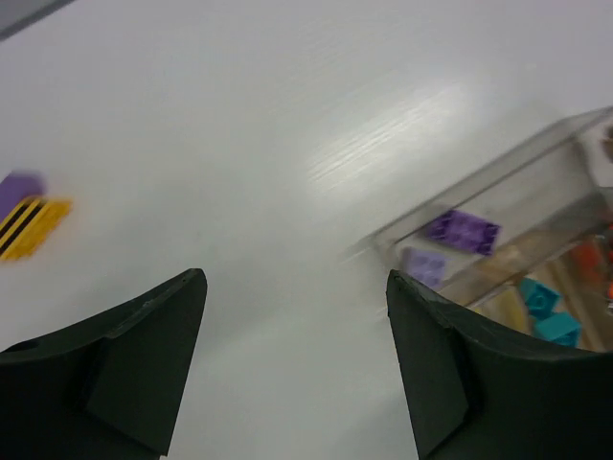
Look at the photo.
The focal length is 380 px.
Measured against the claw, the lilac brick located at <424, 265> lies right.
The lilac brick located at <424, 265> lies at roughly 13.1 inches from the camera.
